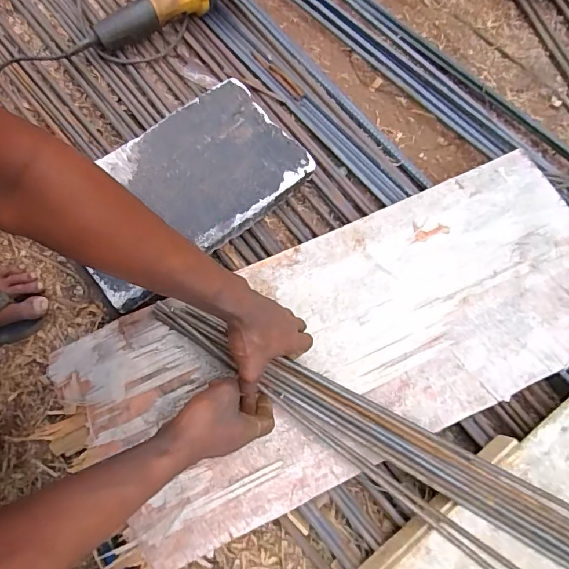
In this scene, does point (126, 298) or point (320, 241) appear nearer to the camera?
point (126, 298)

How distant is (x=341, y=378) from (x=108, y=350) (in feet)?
1.036

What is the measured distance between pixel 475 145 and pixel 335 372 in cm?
49.6

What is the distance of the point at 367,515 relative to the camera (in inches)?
25.48

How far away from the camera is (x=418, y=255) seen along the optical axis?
69.6 centimetres

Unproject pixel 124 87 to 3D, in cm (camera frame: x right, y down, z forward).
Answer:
(-28.2, -34.6, 72.1)

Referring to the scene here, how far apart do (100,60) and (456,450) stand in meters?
0.802

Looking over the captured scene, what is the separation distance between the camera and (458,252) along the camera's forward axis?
70.4 centimetres

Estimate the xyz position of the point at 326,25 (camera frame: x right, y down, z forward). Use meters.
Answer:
(0.076, -0.510, 0.854)

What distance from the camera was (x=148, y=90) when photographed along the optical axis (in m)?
0.724

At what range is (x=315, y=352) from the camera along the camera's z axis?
0.635 meters

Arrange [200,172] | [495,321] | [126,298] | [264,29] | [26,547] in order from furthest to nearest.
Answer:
[264,29] → [495,321] → [200,172] → [126,298] → [26,547]

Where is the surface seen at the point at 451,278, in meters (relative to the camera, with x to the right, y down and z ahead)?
(0.232, -0.015, 0.692)

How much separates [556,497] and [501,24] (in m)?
0.862

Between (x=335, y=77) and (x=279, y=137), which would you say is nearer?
(x=279, y=137)

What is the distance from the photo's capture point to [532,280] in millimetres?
704

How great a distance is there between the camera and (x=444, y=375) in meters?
0.659

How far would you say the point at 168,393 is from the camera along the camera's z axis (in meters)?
0.581

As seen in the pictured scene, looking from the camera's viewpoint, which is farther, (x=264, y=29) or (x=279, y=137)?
(x=264, y=29)

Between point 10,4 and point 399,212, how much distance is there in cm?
78.5

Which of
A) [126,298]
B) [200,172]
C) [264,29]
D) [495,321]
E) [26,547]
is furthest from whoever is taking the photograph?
[264,29]

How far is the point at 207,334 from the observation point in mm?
586

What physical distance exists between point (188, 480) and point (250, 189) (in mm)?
388
